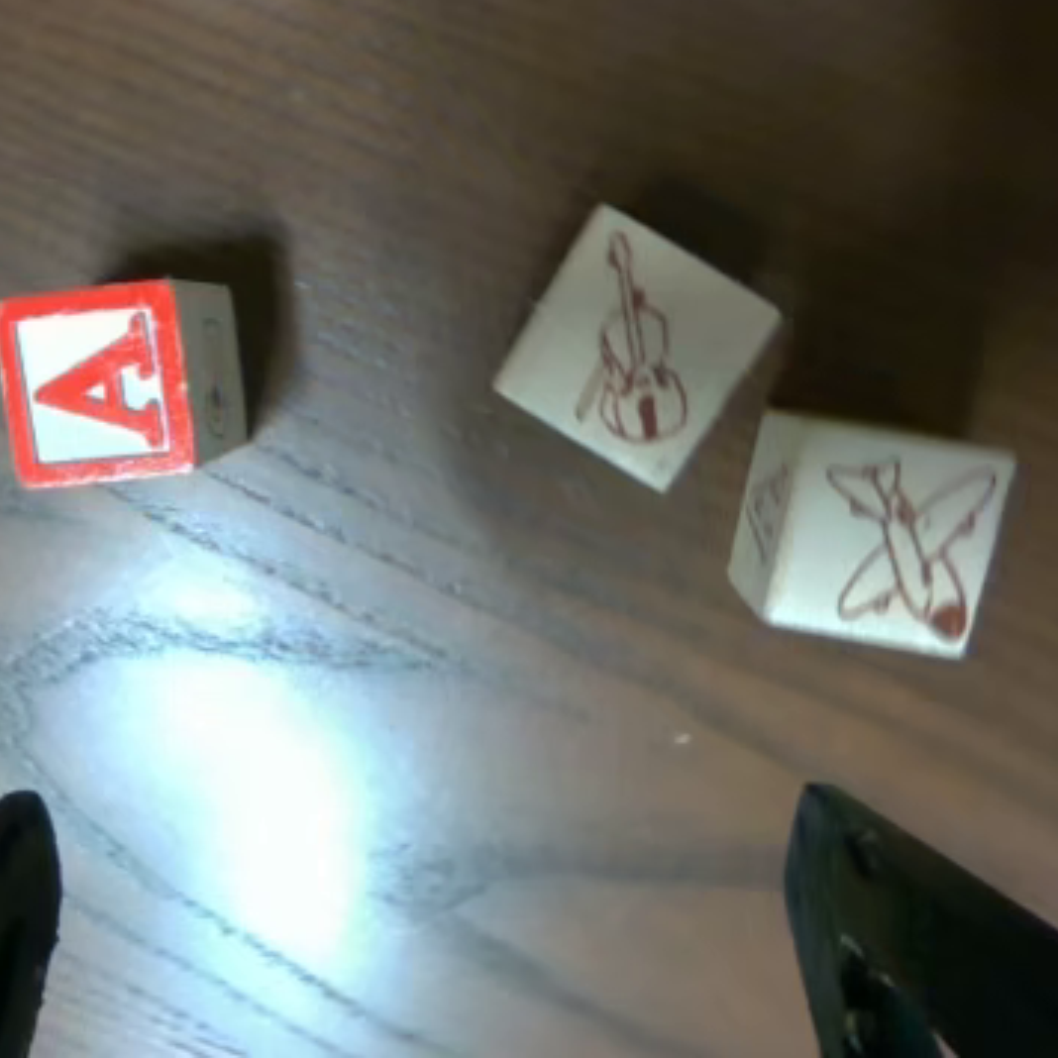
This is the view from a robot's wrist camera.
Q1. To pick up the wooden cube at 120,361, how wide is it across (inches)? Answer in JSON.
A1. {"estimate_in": 1.5}

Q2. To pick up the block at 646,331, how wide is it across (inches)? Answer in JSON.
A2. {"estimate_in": 1.2}

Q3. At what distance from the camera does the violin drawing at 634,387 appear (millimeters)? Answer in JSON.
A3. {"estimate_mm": 138}

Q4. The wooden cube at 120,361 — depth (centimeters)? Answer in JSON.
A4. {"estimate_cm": 14.6}

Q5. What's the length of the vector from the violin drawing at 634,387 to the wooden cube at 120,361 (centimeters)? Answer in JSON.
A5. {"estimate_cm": 7.6}

